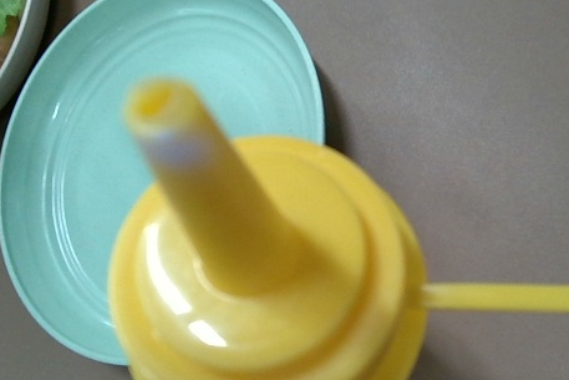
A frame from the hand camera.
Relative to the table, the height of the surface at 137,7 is 0.020 m.
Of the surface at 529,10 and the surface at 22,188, the surface at 22,188 is higher.
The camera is 0.208 m above the table.
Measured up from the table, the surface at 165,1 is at 0.018 m.
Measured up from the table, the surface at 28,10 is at 0.027 m.
